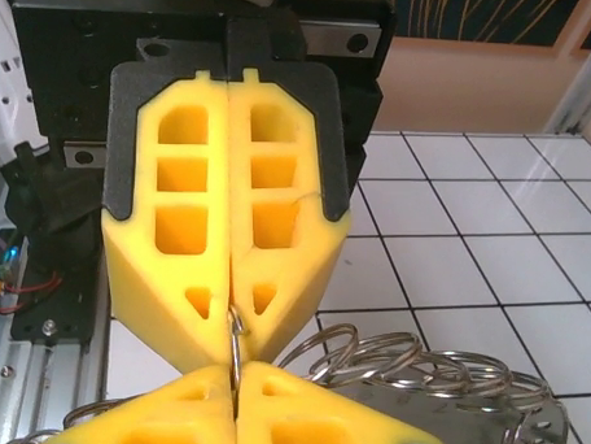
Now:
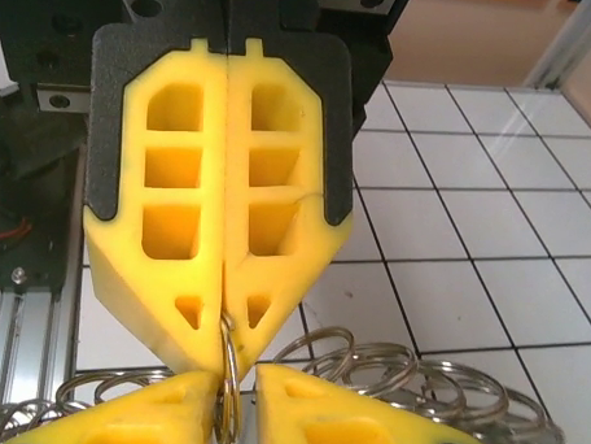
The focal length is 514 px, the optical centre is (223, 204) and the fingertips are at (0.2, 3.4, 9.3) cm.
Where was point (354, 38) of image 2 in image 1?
[346, 81]
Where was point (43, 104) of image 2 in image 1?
[69, 161]
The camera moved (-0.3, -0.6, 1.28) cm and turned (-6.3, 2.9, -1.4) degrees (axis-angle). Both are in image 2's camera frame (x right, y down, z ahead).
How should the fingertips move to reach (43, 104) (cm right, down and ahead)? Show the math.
Same point in image 1: (69, 161)
Lens distortion: small
Without the rotation = (69, 161) rotated by (6.3, -2.9, 1.4) degrees = (39, 98)
Shift in y = 98 - 104 = -6 px, too small to triangulate
Estimated depth: about 14.8 cm
Right of the camera = (x - centre x) * depth / focal length = (43 - 223) * 14.8 / 514 = -5.2 cm
Down from the camera = (y - centre y) * depth / focal length = (104 - 204) * 14.8 / 514 = -2.9 cm
Offset = (right, down, depth) - fingertips = (-5.2, -2.9, 14.8) - (0.2, 3.4, 9.3) = (-5.4, -6.3, 5.5) cm
Between the fingers? no
